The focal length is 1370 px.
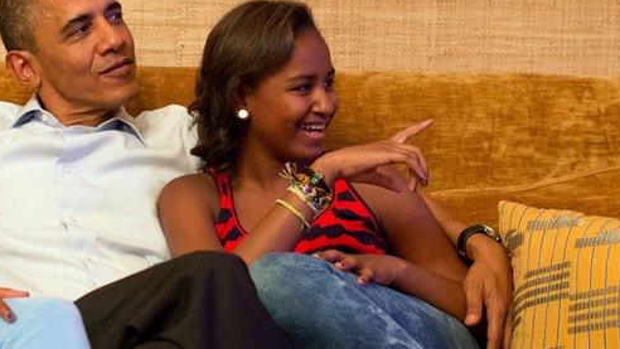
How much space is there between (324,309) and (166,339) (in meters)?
0.24

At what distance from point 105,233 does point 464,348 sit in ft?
1.97

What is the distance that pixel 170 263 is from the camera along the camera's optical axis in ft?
5.94

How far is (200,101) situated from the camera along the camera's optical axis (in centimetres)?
233

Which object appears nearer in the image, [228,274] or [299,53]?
[228,274]

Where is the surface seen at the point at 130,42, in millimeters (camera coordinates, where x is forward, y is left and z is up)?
(2333, 306, 226)

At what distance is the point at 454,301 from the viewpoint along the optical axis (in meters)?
2.16

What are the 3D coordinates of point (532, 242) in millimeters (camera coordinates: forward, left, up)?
(2128, -338, -104)

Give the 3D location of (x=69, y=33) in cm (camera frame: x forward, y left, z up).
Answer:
(232, 41, 24)

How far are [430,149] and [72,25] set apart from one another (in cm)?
67

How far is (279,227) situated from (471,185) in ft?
1.65

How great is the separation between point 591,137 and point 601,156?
0.04 m

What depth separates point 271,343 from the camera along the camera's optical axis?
1755 millimetres

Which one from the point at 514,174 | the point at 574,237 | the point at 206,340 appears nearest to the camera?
the point at 206,340

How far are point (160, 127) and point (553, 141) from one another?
70 centimetres

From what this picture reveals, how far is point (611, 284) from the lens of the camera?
1992mm

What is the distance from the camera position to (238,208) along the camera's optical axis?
227cm

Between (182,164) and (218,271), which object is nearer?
(218,271)

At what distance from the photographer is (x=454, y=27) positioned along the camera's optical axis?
2.81 m

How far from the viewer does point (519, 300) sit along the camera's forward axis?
6.96ft

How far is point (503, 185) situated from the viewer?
2.46m

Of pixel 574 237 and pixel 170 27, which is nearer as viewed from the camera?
pixel 574 237

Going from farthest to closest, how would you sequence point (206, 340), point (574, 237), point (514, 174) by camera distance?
point (514, 174) → point (574, 237) → point (206, 340)
